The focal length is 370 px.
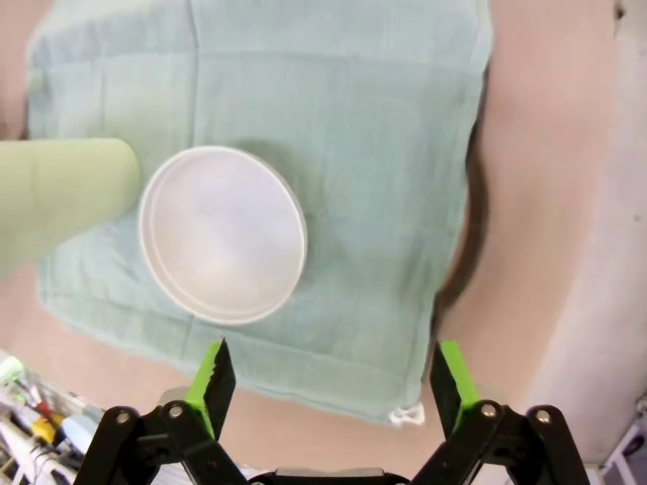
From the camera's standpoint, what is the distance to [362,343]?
0.886 ft

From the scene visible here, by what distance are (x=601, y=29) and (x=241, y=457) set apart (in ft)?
1.74

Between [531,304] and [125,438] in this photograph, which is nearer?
[125,438]

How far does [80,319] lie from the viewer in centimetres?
31.0

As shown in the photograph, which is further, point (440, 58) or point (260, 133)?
point (260, 133)

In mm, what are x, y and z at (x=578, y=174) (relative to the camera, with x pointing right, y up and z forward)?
(183, 53, 217)

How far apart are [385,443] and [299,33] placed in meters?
0.35

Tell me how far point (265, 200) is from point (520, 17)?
22.4cm

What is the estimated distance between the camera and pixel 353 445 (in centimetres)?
32.6

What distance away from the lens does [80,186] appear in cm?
20.0

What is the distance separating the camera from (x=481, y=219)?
20.6cm

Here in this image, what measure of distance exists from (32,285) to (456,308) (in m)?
0.47

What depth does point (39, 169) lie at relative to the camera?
0.530 ft

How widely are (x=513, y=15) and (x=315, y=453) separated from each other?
42.2 cm

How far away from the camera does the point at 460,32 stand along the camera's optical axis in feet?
0.60

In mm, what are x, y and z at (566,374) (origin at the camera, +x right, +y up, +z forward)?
(1007, -528, 1236)

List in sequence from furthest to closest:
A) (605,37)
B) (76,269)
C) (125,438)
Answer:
(76,269)
(605,37)
(125,438)

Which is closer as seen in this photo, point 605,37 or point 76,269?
point 605,37

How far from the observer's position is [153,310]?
301mm

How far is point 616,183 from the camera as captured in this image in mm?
997

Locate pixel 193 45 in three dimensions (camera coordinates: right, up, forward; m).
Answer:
(-0.093, 0.143, 0.221)

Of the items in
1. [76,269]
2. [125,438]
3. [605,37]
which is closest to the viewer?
[125,438]

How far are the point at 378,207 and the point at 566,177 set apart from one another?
14.1 centimetres
